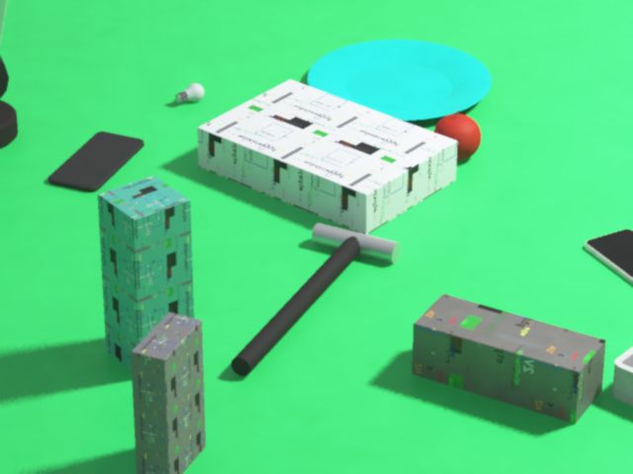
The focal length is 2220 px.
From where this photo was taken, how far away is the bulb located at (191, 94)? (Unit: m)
about 3.11 m
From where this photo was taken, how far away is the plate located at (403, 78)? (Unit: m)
about 3.18 m
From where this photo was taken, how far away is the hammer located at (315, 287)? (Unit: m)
about 2.65 m
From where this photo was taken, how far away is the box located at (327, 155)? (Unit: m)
about 2.86 m
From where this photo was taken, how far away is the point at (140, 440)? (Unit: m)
about 2.32 m
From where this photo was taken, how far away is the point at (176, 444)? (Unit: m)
about 2.33 m
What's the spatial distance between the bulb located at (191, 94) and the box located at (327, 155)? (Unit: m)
about 0.33 m
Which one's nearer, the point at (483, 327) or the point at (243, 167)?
the point at (483, 327)
